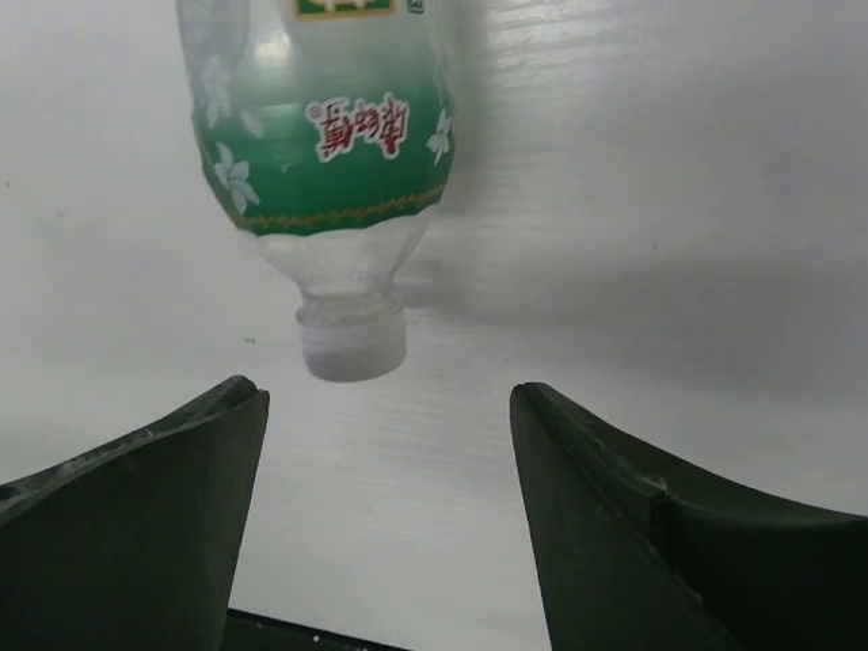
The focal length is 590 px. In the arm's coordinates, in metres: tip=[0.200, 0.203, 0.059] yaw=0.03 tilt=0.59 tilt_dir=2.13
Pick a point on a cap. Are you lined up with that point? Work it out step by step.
Cap: pixel (358, 351)
Spot straight below the gripper: (439, 322)
Gap right in the image ~ -0.007 m
Gap up in the image ~ 0.011 m (as if seen from straight overhead; perspective puts the point's pixel below the landing spot)
Image right, in the arm's axes = (cos(yaw), sin(yaw)) = (cos(0.03), sin(0.03)) = (1.000, 0.030)
Image up, in the arm's axes = (-sin(yaw), cos(yaw)) = (-0.030, 1.000)
Move = gap right * image right + gap up * image up = -0.007 * (1.000, 0.030) + 0.011 * (-0.030, 1.000) = (-0.007, 0.011) m
New position = tip + move = (0.200, 0.203) + (-0.007, 0.011) = (0.193, 0.214) m
Length of the move = sqrt((-0.007)**2 + 0.011**2) = 0.013 m
Lined up (within 0.02 m)? 0.013 < 0.02, so yes
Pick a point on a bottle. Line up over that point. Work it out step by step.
Bottle: pixel (318, 73)
Spot straight below the gripper: (439, 322)
Gap right in the image ~ -0.012 m
Gap up in the image ~ 0.075 m
Image right, in the arm's axes = (cos(yaw), sin(yaw)) = (cos(0.03), sin(0.03)) = (1.000, 0.030)
Image up, in the arm's axes = (-sin(yaw), cos(yaw)) = (-0.030, 1.000)
Move = gap right * image right + gap up * image up = -0.012 * (1.000, 0.030) + 0.075 * (-0.030, 1.000) = (-0.014, 0.075) m
New position = tip + move = (0.200, 0.203) + (-0.014, 0.075) = (0.186, 0.278) m
Length of the move = sqrt((-0.014)**2 + 0.075**2) = 0.076 m
Lined up to begin with (within 0.02 m)? 0.076 >= 0.02, so no
